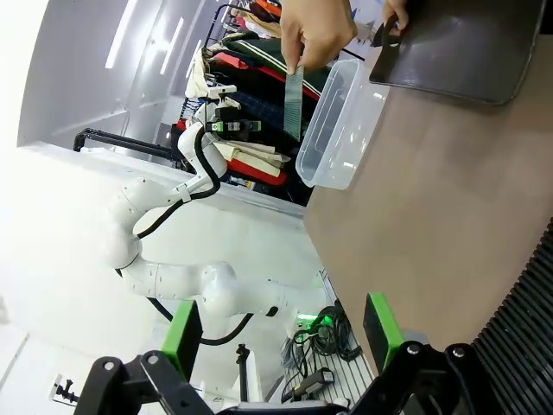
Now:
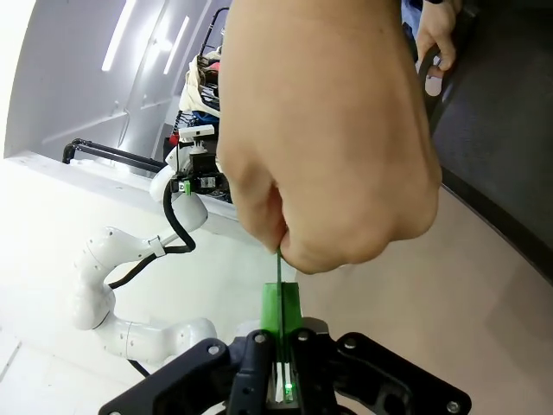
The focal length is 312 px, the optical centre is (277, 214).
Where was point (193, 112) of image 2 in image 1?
[199, 99]
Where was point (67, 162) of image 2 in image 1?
[78, 150]
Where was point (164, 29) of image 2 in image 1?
[161, 30]
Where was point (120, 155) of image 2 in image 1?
[129, 142]
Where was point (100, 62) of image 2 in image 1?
[104, 60]
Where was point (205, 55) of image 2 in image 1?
[208, 47]
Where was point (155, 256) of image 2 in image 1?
[181, 202]
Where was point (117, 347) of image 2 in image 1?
[146, 284]
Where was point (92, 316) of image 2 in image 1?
[126, 253]
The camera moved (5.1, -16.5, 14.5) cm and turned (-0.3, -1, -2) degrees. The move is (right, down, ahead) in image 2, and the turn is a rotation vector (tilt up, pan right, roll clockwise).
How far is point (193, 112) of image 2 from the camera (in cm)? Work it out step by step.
Match in image 1: (199, 99)
Lens distortion: too large to triangulate
Estimated depth ≈ 172.9 cm
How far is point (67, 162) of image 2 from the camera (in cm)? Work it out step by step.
Match in image 1: (78, 150)
Lens distortion: too large to triangulate
Estimated depth ≈ 180.1 cm
